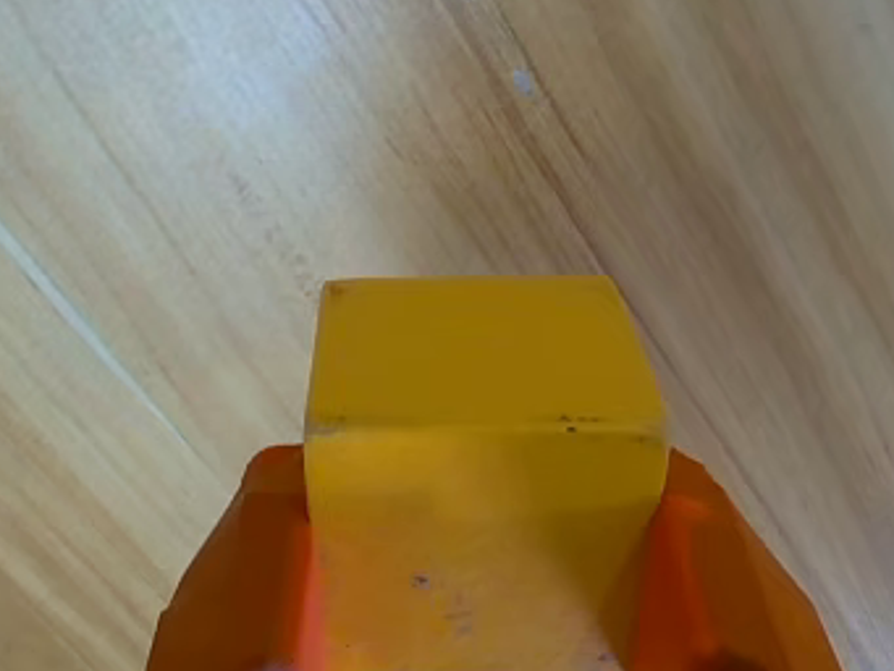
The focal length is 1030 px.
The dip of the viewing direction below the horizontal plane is 65°.
